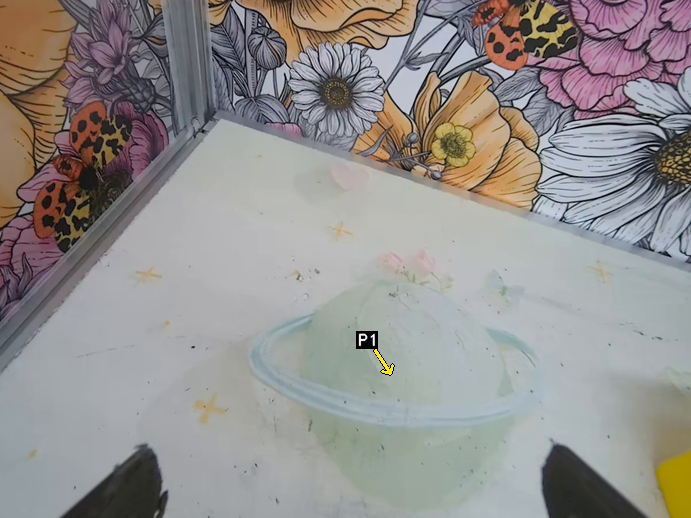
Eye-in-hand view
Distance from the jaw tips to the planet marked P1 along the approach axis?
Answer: 203 mm.
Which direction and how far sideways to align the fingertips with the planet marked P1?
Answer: Right 34 mm.
